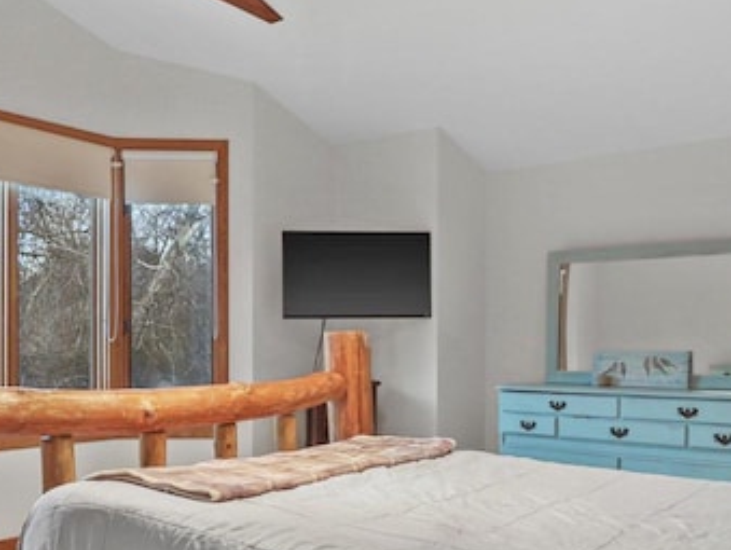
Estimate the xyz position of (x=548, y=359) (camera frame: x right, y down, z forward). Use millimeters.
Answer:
(1031, 491, 4751)

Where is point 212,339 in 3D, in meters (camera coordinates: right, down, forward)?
(-0.87, 0.37, 4.52)

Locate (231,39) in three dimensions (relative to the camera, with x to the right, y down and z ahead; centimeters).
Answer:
(-70, -120, 431)

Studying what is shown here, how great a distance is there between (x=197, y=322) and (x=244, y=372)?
401 millimetres

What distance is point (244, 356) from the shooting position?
448 centimetres

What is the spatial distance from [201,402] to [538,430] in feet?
8.46

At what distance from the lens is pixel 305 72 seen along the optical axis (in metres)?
4.56

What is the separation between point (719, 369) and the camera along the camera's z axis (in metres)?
4.29

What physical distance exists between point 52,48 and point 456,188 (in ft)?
7.65

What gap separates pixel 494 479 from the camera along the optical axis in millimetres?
2111

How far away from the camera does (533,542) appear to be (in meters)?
1.45

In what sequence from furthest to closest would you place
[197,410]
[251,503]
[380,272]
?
[380,272], [197,410], [251,503]

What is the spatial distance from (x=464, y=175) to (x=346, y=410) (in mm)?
2460

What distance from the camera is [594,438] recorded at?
4.23 m

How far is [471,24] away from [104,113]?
1947mm

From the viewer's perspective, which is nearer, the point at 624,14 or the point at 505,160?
the point at 624,14

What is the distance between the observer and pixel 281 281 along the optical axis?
4.73m

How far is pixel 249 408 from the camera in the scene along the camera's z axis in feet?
7.88

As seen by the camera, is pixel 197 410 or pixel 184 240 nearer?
pixel 197 410

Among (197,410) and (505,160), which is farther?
(505,160)

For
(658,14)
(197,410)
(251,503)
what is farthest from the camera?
(658,14)

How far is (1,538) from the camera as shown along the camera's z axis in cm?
371

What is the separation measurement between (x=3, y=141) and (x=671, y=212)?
3455 millimetres
